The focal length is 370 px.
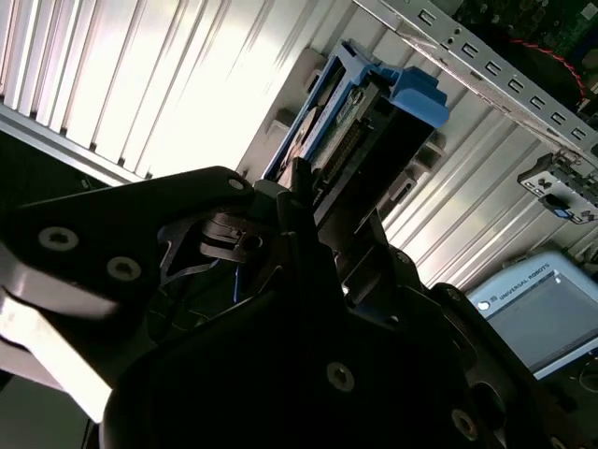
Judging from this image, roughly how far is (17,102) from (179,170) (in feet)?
0.704

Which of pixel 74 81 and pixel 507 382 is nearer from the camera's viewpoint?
pixel 507 382

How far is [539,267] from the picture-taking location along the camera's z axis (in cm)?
51.0

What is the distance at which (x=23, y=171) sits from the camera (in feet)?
4.665

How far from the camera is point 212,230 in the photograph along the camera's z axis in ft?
0.350

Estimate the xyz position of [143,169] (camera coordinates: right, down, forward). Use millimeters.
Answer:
(-210, -72, 502)

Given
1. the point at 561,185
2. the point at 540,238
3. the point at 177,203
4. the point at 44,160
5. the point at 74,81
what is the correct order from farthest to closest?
1. the point at 44,160
2. the point at 540,238
3. the point at 74,81
4. the point at 561,185
5. the point at 177,203

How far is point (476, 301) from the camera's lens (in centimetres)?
54.7

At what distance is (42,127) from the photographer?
476 mm

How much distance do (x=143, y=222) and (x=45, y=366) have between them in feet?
0.109

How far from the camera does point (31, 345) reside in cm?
7.0

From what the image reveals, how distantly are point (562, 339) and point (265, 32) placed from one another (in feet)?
2.068

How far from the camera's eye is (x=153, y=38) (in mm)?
418

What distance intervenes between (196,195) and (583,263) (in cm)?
62.9

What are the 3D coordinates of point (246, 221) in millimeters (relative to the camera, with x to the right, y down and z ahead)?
(-15, 0, 107)

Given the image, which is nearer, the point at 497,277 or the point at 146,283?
the point at 146,283

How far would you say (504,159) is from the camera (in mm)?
471

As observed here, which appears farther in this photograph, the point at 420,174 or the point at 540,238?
the point at 540,238

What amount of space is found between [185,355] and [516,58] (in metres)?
0.305

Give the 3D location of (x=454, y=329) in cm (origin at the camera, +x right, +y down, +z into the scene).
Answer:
(4.8, 3.3, 11.3)

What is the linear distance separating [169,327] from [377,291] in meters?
1.799

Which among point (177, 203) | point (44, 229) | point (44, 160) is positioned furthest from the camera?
point (44, 160)

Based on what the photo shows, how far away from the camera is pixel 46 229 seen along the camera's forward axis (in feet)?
0.226
